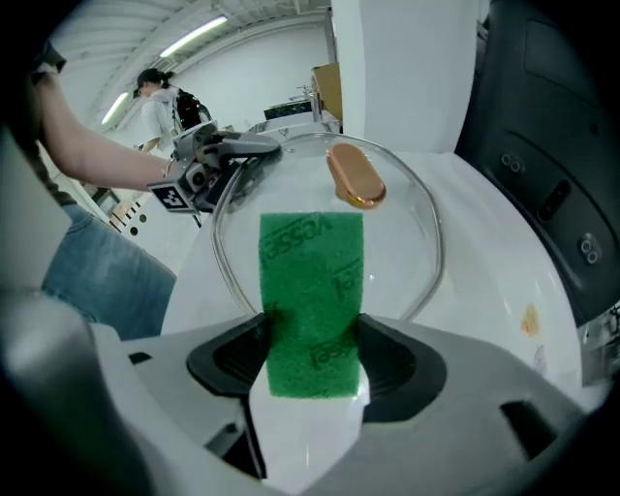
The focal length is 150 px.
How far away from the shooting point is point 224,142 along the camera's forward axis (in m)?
0.155

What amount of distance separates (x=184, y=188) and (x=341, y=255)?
205mm

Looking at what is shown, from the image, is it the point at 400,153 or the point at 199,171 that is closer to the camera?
the point at 199,171

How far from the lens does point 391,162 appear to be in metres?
0.218

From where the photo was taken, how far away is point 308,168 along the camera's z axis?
0.235 metres

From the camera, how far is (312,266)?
97 mm

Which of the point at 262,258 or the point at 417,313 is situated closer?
the point at 262,258

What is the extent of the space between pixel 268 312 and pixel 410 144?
0.376m

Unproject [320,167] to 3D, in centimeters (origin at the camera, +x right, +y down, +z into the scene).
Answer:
(1.7, -13.2, 23.3)

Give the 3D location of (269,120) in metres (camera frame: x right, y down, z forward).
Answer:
(-0.249, -0.758, 0.719)

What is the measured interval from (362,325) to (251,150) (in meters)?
0.230

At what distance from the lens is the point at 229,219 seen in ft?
0.651

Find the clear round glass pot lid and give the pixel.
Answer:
(407, 223)

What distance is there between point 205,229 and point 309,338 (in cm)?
19.6

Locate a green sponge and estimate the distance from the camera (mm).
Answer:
(312, 300), 95 mm

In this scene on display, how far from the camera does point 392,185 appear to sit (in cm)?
21.5

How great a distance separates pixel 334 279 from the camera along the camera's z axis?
0.097 m

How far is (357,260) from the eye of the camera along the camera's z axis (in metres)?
0.098

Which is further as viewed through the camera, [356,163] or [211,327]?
[356,163]
